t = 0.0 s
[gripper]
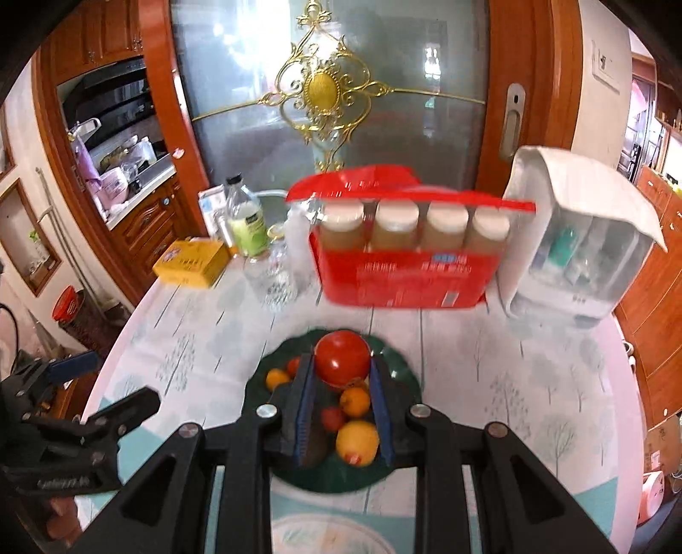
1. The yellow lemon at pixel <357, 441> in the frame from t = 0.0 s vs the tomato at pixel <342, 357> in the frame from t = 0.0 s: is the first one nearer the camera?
no
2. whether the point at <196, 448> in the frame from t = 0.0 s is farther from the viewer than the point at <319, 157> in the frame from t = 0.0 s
no
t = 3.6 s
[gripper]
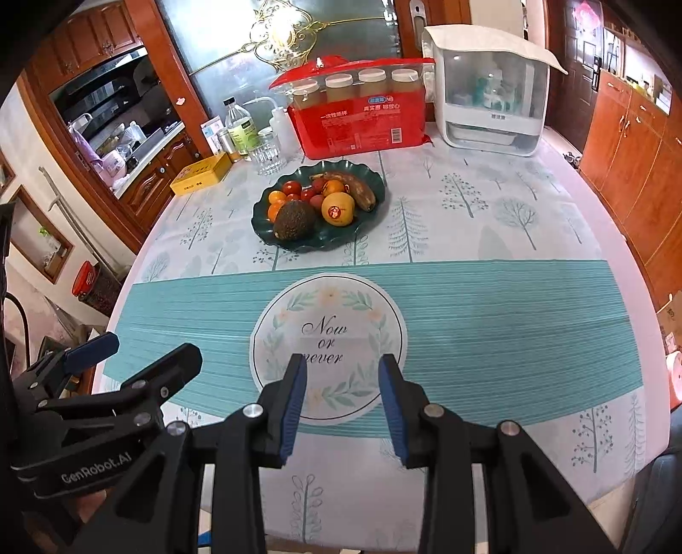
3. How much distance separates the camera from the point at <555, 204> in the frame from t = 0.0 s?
9.2in
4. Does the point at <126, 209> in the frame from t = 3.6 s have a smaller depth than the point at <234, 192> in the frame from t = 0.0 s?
no
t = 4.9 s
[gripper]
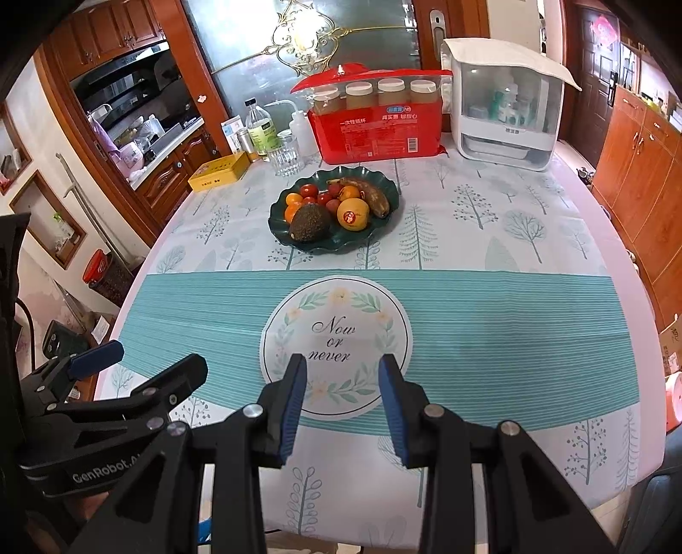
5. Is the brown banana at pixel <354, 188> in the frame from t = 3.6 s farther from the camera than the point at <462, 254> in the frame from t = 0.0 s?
yes
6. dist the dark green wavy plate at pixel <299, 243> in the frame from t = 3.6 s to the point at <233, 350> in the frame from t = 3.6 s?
7.5in
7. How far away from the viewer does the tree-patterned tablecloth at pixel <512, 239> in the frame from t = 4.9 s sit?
14.4in
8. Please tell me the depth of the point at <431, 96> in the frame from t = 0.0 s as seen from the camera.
13.5in
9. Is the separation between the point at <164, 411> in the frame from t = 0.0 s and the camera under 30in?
yes
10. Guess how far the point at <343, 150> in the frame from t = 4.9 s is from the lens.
21.2in
